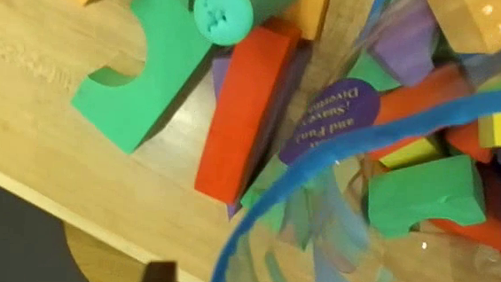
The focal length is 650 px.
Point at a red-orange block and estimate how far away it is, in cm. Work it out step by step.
Location: (262, 54)
Edges: (212, 196), (275, 19)
Size in the image = sqrt((275 - 212)**2 + (196 - 19)**2) = 188 px
Real size ~ 14.9 cm
Depth = focal length * real size / size in the image = 650 * 14.9 / 188 = 51.5 cm
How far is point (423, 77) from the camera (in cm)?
38.7
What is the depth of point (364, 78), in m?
0.408
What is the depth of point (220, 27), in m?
0.390
